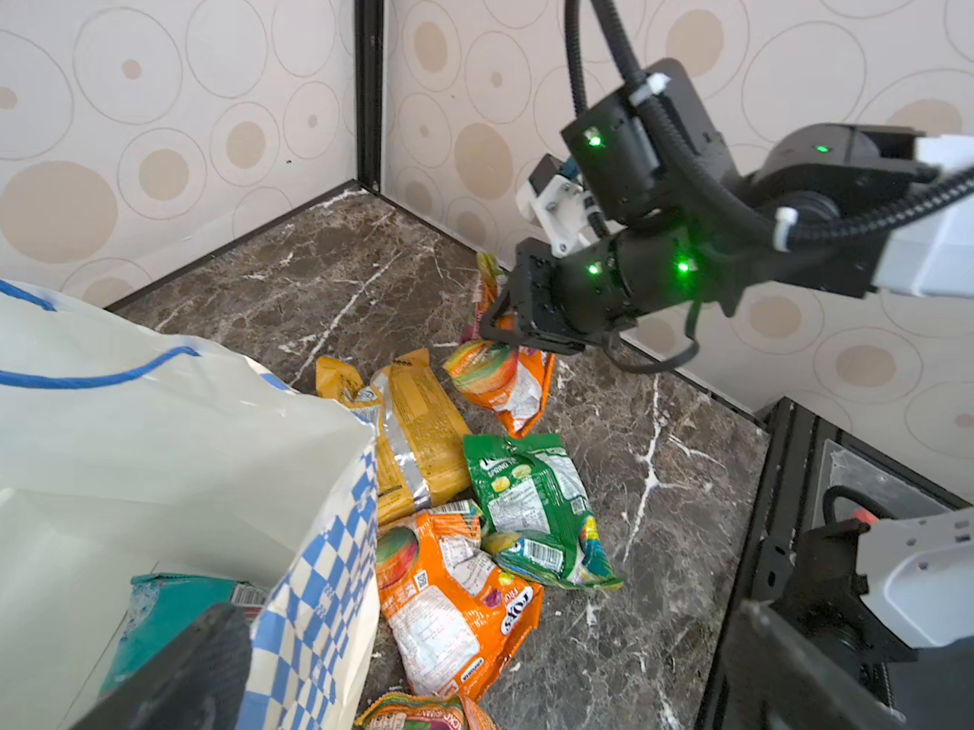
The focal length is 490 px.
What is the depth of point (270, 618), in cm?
17.6
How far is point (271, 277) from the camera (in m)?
0.639
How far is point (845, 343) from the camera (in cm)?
58.8
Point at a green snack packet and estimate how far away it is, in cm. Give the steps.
Position in the image: (540, 523)
Edge pixels: (500, 436), (562, 587)
Size in pixels = sqrt((562 - 500)^2 + (587 - 436)^2) = 163 px
Real size ≈ 14.3 cm
Distance = focal length * real size / size in pixels = 490 * 14.3 / 163 = 43.0 cm
